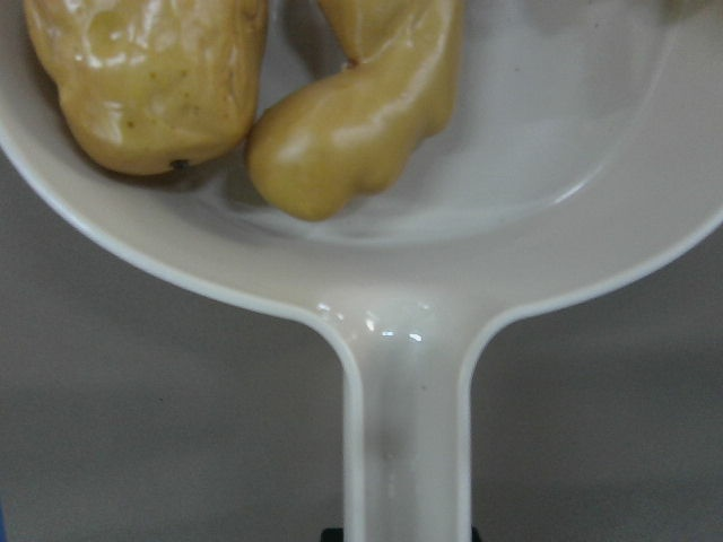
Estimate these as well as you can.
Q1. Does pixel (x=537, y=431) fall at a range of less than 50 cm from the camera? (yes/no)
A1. Yes

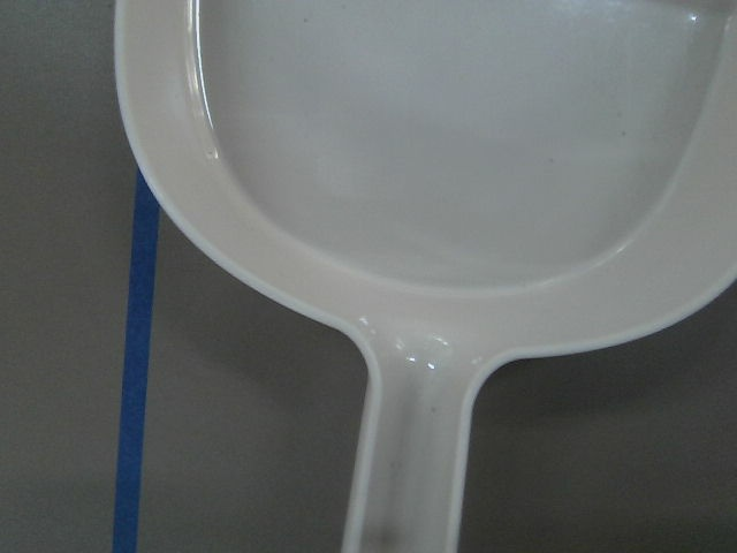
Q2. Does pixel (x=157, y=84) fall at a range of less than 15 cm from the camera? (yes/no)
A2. No

